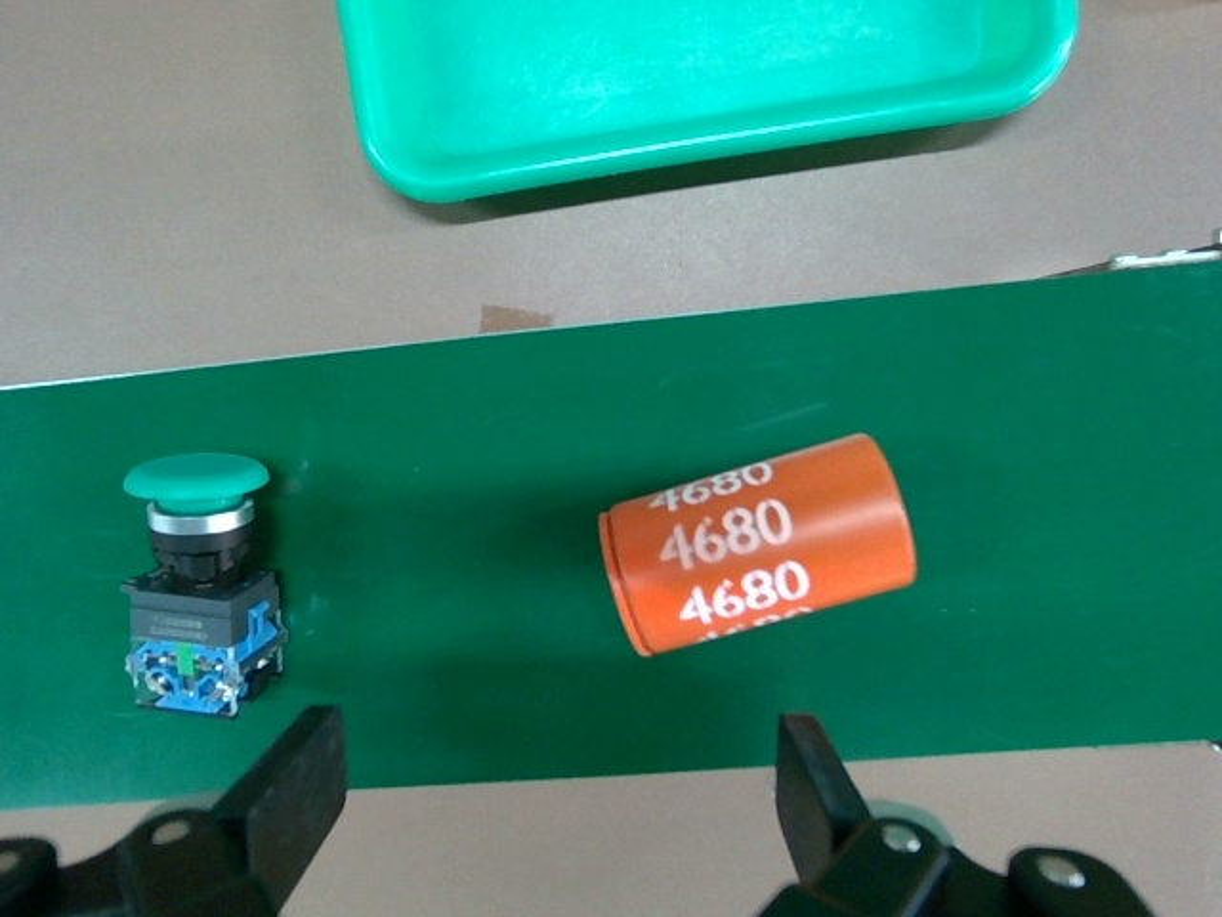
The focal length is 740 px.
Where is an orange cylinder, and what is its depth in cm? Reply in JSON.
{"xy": [778, 539], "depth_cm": 18.9}
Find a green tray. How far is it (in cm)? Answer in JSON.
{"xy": [482, 96], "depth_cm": 28.7}
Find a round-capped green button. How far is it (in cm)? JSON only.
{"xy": [197, 482], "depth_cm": 22.0}
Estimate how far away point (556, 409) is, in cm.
23.0
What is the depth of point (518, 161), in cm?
27.1
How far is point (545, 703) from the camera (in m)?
0.24
